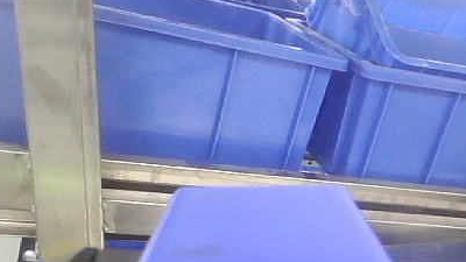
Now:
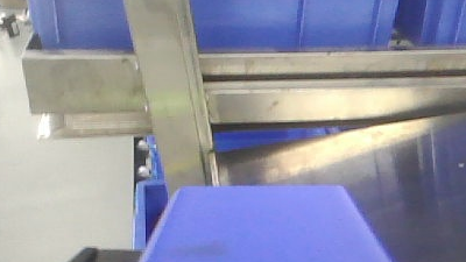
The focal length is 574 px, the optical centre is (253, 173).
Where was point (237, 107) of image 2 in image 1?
[136, 218]
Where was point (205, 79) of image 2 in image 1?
[105, 183]
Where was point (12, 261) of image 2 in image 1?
out of view
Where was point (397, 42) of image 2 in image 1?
[309, 163]
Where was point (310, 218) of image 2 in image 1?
moved
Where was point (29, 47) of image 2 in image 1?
out of view
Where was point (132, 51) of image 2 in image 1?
[26, 148]
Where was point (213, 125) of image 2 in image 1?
[107, 234]
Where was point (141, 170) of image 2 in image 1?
[27, 254]
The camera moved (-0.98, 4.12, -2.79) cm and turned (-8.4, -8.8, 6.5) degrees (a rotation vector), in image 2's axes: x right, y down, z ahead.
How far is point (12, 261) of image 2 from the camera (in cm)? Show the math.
In image 1: out of view, so can't triangulate
Depth ≈ 165.3 cm
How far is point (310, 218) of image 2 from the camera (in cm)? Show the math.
In image 1: it moved, so can't triangulate
Depth ≈ 11.3 cm
